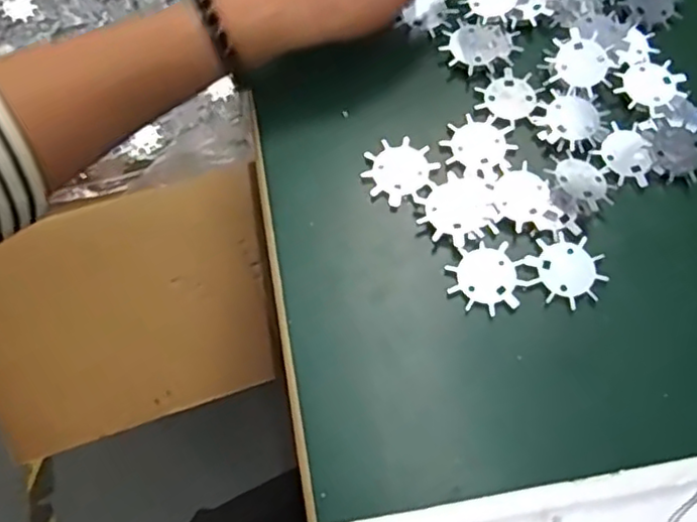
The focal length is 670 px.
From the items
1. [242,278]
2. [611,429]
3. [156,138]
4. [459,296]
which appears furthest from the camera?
[156,138]

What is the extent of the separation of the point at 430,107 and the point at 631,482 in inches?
8.67

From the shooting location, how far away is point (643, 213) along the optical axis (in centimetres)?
35.0

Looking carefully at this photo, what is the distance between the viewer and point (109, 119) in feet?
1.186

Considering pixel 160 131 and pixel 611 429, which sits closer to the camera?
pixel 611 429

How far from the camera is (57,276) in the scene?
618 mm

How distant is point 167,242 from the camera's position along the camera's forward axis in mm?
620

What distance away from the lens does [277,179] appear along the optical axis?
0.370 meters

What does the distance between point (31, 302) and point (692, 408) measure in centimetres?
54.0

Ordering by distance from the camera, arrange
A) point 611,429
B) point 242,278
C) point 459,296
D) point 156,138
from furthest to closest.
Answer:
point 156,138 > point 242,278 > point 459,296 > point 611,429

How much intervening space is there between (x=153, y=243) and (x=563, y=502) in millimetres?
448

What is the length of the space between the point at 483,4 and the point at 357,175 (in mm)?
137

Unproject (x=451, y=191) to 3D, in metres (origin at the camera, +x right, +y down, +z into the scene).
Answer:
(0.055, -0.037, 0.355)

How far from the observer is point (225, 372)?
0.627m

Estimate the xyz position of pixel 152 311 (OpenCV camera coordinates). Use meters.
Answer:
(-0.177, 0.046, 0.624)

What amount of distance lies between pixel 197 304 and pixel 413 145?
0.324 meters

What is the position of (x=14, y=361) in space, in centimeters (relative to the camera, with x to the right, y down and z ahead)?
(-29.6, 8.9, 61.8)

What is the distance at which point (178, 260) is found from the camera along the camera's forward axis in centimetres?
62.0

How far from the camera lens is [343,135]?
14.84 inches

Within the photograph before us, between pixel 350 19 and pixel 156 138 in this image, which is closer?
pixel 350 19

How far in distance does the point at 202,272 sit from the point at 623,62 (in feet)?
1.307

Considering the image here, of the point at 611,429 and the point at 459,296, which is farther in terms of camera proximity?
the point at 459,296

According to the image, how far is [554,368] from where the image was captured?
12.70 inches
